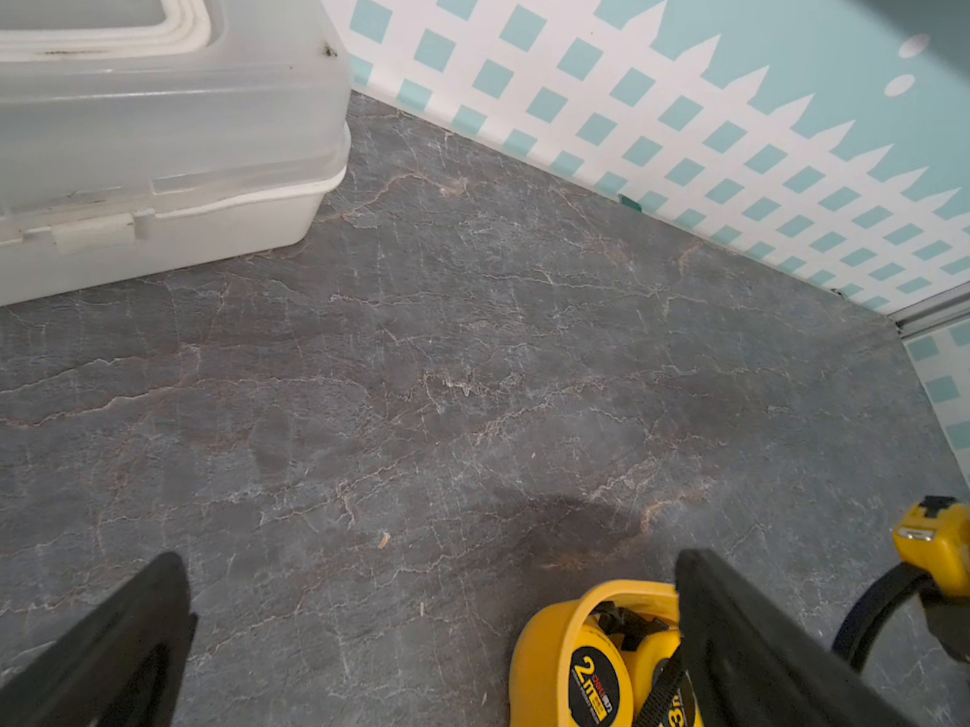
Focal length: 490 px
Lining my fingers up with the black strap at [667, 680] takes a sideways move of 12.9 cm to the right.
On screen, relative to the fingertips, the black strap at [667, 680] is lower.
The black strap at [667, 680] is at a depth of 26.5 cm.
